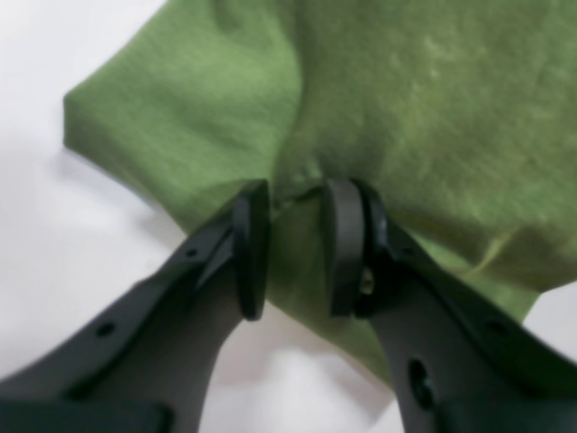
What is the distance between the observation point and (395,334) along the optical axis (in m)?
0.08

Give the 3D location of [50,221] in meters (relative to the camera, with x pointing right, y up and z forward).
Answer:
(-0.103, -0.002, 0.146)

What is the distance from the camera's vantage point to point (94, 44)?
0.426 feet

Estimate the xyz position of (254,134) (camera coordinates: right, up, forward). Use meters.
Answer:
(-0.012, 0.031, 0.123)

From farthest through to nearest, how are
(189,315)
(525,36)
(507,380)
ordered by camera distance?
1. (525,36)
2. (189,315)
3. (507,380)

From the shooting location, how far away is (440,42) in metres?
0.11

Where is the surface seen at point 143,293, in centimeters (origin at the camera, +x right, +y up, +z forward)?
(-3.0, -1.6, 6.9)

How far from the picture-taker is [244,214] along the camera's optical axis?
89mm

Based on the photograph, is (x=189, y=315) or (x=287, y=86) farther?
(x=287, y=86)

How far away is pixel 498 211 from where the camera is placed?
0.12 meters

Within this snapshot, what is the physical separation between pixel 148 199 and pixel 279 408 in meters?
0.12

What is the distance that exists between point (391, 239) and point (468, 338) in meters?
0.04

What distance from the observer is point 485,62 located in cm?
11.0

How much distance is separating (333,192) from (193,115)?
62 millimetres

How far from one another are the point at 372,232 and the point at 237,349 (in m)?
0.10

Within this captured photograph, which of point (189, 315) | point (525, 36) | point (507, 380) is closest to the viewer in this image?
point (507, 380)

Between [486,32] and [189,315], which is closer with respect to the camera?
[189,315]

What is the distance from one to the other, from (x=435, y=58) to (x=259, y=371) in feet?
0.49

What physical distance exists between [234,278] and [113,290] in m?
0.09

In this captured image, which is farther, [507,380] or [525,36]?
[525,36]

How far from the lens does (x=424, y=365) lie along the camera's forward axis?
0.07m

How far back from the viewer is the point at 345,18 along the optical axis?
0.370 ft

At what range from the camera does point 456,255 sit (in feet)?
0.41
